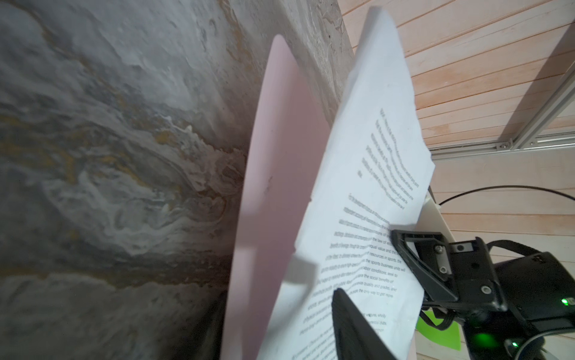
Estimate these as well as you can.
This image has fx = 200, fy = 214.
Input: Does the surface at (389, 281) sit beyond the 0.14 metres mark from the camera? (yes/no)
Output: Yes
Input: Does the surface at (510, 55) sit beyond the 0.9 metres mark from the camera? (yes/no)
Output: No
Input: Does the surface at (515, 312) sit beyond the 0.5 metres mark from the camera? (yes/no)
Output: No
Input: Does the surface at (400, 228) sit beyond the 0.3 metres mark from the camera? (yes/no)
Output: No
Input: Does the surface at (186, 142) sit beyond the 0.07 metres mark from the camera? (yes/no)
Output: Yes
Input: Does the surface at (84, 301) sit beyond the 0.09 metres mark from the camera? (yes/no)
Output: No
